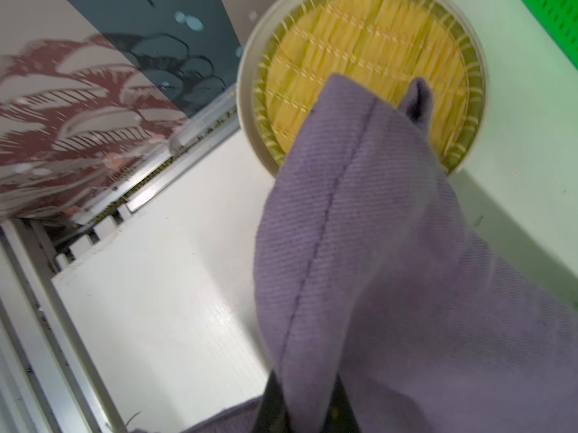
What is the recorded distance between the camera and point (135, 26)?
7.79 inches

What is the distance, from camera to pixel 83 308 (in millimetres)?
253

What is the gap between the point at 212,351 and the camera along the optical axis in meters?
0.233

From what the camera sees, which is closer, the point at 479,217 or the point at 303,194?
the point at 303,194

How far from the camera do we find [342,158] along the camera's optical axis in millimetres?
78

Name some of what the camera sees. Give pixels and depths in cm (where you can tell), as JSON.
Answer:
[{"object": "cloth", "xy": [397, 262]}, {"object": "yellow woven mat", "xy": [371, 47], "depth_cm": 22.3}]

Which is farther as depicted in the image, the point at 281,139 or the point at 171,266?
the point at 171,266

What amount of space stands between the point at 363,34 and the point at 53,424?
414 mm

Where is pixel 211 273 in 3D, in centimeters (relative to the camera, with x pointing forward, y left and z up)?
(23.9, 6.7, -4.6)

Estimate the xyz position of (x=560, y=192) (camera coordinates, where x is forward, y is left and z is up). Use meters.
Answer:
(0.206, -0.220, 0.018)

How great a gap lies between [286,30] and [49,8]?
157 millimetres

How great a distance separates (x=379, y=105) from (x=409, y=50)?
182 millimetres

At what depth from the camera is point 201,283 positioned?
9.44 inches

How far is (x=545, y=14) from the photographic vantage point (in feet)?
0.684

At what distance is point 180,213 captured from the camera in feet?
0.816

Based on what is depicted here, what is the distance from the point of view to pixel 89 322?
251 mm

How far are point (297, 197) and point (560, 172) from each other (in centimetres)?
25.7
